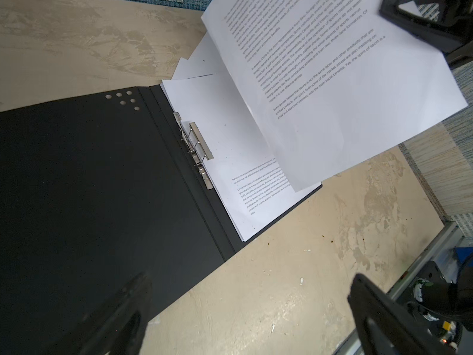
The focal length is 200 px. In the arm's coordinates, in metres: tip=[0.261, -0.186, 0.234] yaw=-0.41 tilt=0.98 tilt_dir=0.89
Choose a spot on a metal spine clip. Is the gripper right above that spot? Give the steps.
Metal spine clip: at (197, 144)
Going straight down, the gripper lands at: (196, 282)
Error right in the picture ≈ -0.024 m
Error up in the picture ≈ 0.193 m
Picture right, in the arm's axes = (cos(yaw), sin(yaw)) = (cos(-0.41), sin(-0.41)) = (0.917, -0.399)
Picture up, in the arm's axes = (-sin(yaw), cos(yaw)) = (0.399, 0.917)
Move = error right × picture right + error up × picture up = -0.024 × (0.917, -0.399) + 0.193 × (0.399, 0.917) = (0.055, 0.187) m
New position = tip + move = (0.261, -0.186) + (0.055, 0.187) = (0.316, 0.001) m
Length of the move = √(0.055² + 0.187²) = 0.195 m
Lined up (within 0.02 m)? 0.195 ≥ 0.02, so no
